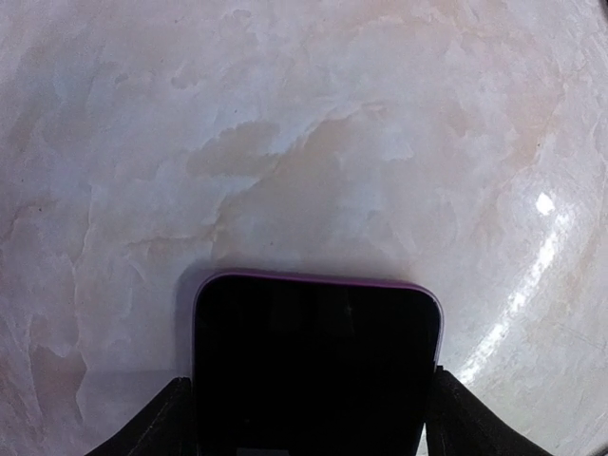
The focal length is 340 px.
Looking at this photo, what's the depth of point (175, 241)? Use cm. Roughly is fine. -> 10 cm
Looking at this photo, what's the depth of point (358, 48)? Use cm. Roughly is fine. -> 10 cm
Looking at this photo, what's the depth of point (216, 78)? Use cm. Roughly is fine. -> 10 cm
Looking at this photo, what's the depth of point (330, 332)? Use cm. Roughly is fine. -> 9 cm
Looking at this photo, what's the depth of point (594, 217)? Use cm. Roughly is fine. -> 10 cm
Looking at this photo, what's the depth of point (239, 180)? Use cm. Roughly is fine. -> 10 cm
